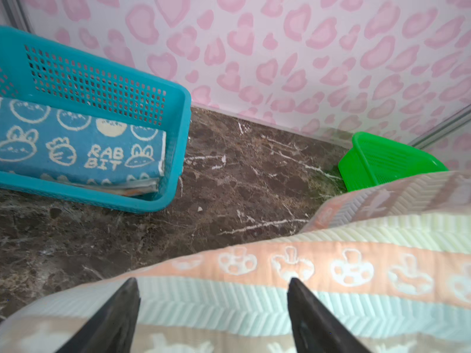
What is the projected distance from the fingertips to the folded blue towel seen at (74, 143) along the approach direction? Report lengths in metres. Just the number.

0.260

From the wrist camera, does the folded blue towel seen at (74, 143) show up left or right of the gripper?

left

